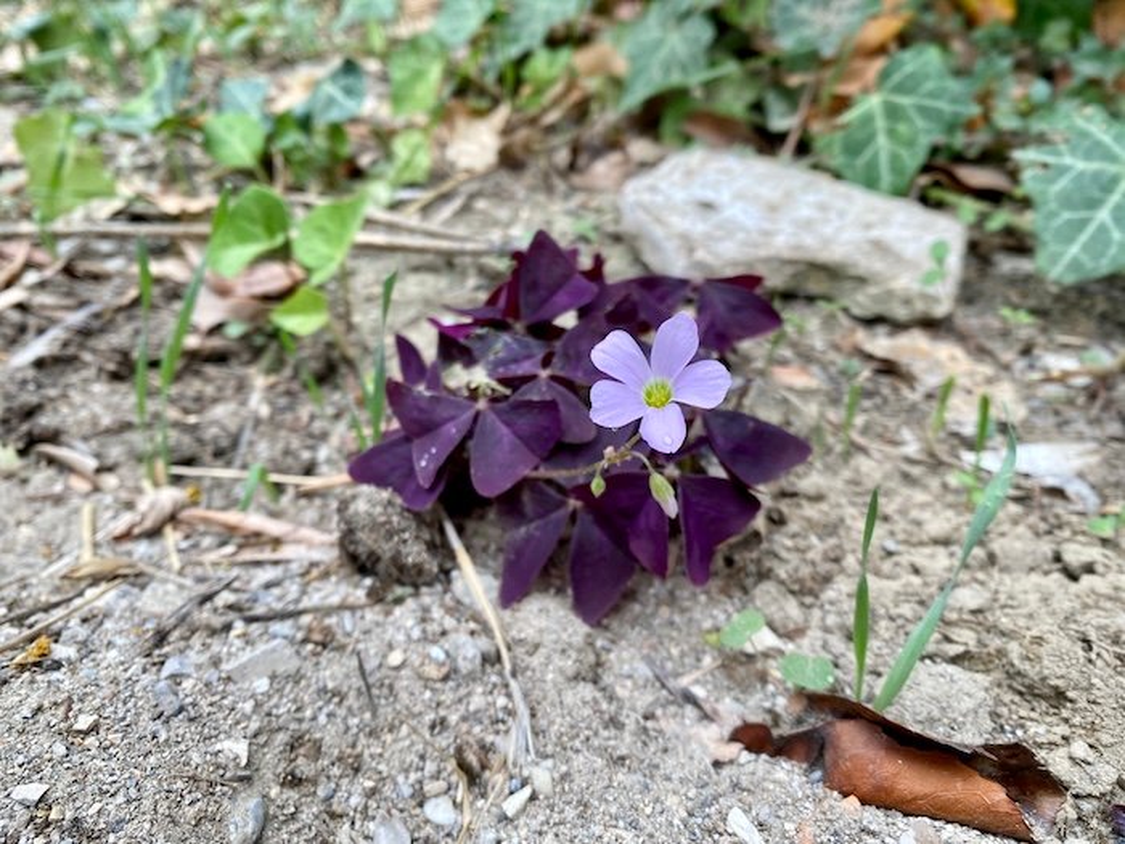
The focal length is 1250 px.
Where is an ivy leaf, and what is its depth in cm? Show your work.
Location: (899, 121)
Endpoints: (847, 179), (947, 69)
Apparent size = √((947 - 847)² + (179 - 69)²) = 149 px
Actual size ≈ 5.1 cm
Distance from the camera = focal length × actual size / apparent size = 1250 × 5.1 / 149 = 42.8 cm
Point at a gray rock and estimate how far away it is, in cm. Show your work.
Location: (793, 233)
Endpoints: (622, 195), (960, 272)
Apparent size = √((960 - 622)² + (272 - 195)²) = 347 px
Actual size ≈ 11.1 cm
Distance from the camera = focal length × actual size / apparent size = 1250 × 11.1 / 347 = 40.0 cm
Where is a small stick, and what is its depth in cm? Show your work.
Location: (497, 635)
Endpoints: (442, 510), (532, 757)
Apparent size = √((532 - 442)² + (757 - 510)²) = 263 px
Actual size ≈ 5.7 cm
Distance from the camera = focal length × actual size / apparent size = 1250 × 5.7 / 263 = 27.1 cm
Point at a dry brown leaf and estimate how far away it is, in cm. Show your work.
Location: (254, 526)
Endpoints: (180, 512), (335, 539)
Apparent size = √((335 - 180)² + (539 - 512)²) = 157 px
Actual size ≈ 4.0 cm
Distance from the camera = focal length × actual size / apparent size = 1250 × 4.0 / 157 = 31.8 cm
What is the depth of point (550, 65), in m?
0.492
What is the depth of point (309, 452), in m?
0.352
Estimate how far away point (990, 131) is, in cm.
45.0
